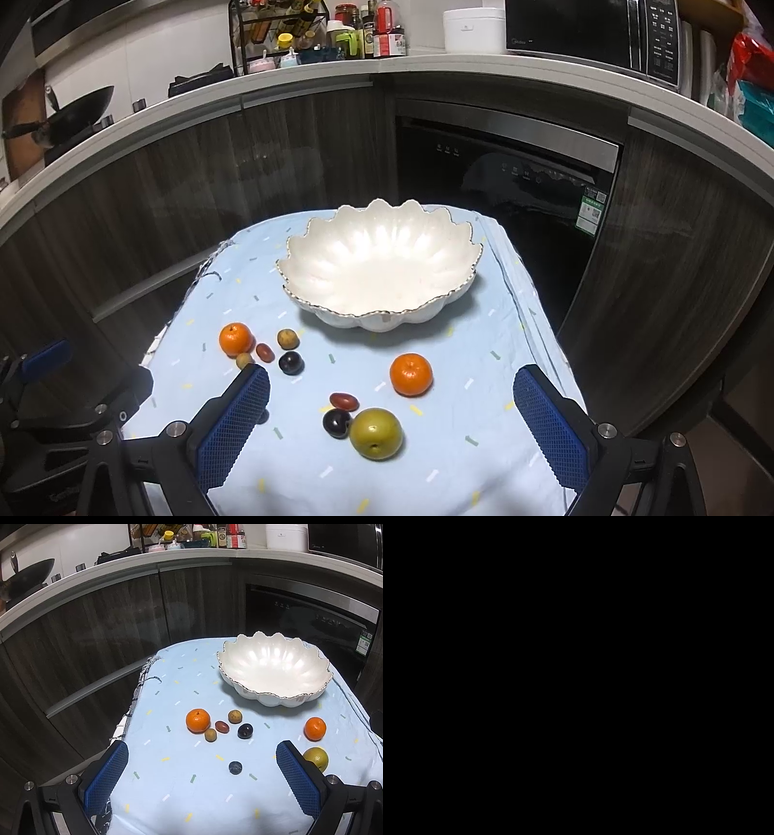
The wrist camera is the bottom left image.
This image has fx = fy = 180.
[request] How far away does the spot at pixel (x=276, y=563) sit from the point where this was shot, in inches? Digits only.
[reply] 21.3
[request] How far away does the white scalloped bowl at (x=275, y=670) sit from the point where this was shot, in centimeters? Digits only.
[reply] 44.8
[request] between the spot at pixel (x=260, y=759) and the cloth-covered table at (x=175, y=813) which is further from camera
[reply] spot at pixel (x=260, y=759)
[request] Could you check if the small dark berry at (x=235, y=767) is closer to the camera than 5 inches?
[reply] Nope.
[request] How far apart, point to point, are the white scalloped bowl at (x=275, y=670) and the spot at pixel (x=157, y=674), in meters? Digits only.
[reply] 0.321
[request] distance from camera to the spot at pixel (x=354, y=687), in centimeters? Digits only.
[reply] 46.5
